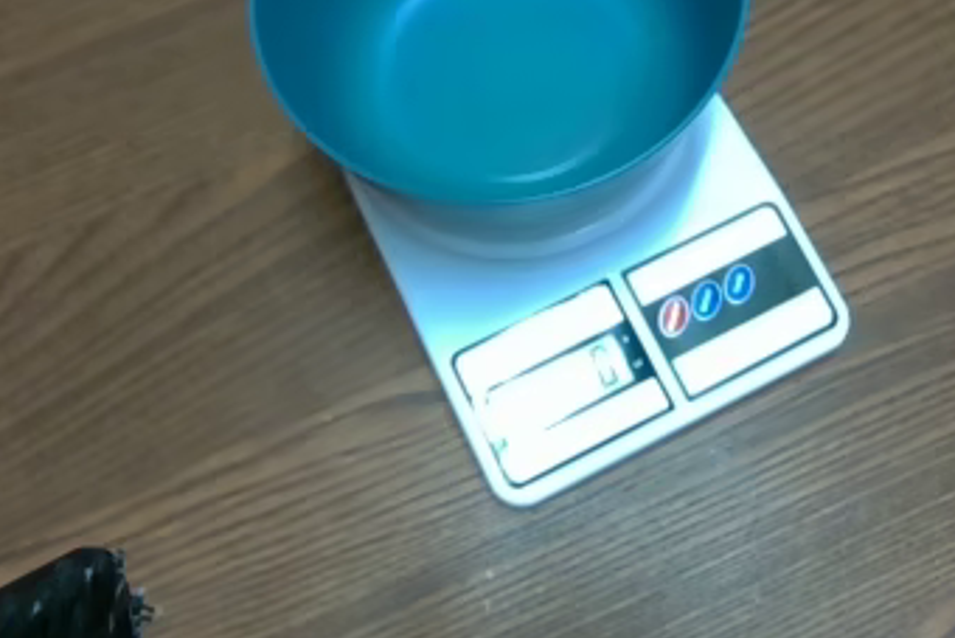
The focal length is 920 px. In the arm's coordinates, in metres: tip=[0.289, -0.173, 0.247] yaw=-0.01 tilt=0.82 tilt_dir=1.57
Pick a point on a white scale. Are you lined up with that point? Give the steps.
White scale: at (644, 347)
Where the gripper would land if it went straight down: (577, 623)
Offset right in the picture ≈ 0.024 m
Offset up in the picture ≈ 0.099 m
Picture right, in the arm's axes = (cos(yaw), sin(yaw)) = (cos(-0.01), sin(-0.01)) = (1.000, -0.010)
Picture up, in the arm's axes = (-sin(yaw), cos(yaw)) = (0.010, 1.000)
Move = offset right · picture right + offset up · picture up = 0.024 · (1.000, -0.010) + 0.099 · (0.010, 1.000) = (0.025, 0.099) m
Goal = tip + move = (0.289, -0.173) + (0.025, 0.099) = (0.314, -0.074) m
Distance to move = √(0.025² + 0.099²) = 0.102 m
Lined up (within 0.02 m)? 0.102 ≥ 0.02, so no
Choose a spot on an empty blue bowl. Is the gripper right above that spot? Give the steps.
Empty blue bowl: at (495, 1)
Where the gripper would land if it went straight down: (577, 623)
Offset right in the picture ≈ -0.036 m
Offset up in the picture ≈ 0.235 m
Picture right, in the arm's axes = (cos(yaw), sin(yaw)) = (cos(-0.01), sin(-0.01)) = (1.000, -0.010)
Picture up, in the arm's axes = (-sin(yaw), cos(yaw)) = (0.010, 1.000)
Move = offset right · picture right + offset up · picture up = -0.036 · (1.000, -0.010) + 0.235 · (0.010, 1.000) = (-0.034, 0.235) m
Goal = tip + move = (0.289, -0.173) + (-0.034, 0.235) = (0.255, 0.062) m
Distance to move = √((-0.034)² + 0.235²) = 0.237 m
Lined up (within 0.02 m)? 0.237 ≥ 0.02, so no
